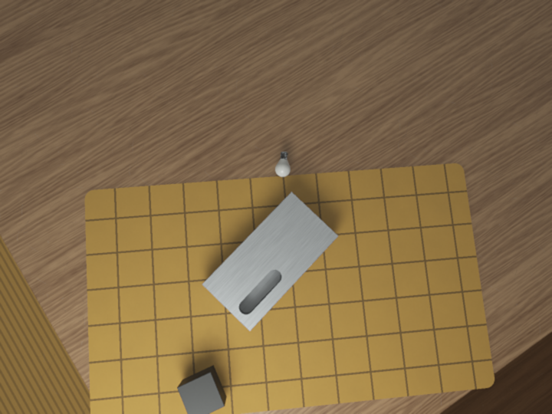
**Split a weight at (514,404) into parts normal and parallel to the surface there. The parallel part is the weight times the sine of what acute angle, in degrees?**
90°

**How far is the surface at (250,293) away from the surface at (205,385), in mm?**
142mm

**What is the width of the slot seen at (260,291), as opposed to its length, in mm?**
21mm

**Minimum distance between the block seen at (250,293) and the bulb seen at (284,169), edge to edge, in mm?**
30mm

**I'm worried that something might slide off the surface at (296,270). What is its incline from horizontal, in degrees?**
0°

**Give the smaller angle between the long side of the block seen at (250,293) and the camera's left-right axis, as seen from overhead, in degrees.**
46°

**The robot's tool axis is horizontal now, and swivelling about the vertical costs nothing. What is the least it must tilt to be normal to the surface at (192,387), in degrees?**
90°

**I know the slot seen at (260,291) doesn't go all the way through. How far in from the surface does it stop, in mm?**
36mm

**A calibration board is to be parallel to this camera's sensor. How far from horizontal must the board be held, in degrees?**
9°

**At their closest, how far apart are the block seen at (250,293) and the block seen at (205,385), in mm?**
74mm

